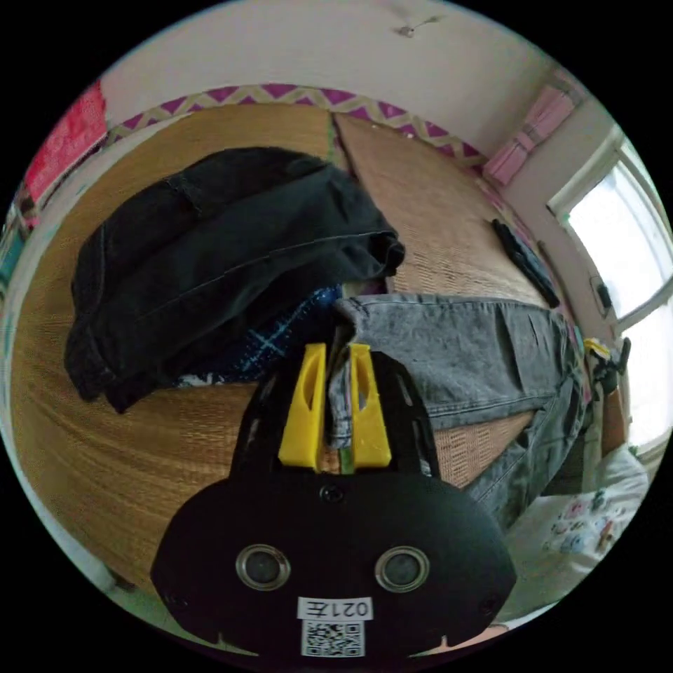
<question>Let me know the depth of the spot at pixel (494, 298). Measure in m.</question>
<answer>0.381 m</answer>
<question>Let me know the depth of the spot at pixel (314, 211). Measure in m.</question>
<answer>0.177 m</answer>
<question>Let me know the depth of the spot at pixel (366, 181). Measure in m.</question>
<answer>0.408 m</answer>
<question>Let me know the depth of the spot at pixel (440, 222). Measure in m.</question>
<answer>0.436 m</answer>
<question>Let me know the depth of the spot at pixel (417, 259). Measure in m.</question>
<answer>0.343 m</answer>
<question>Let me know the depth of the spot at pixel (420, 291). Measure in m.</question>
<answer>0.313 m</answer>
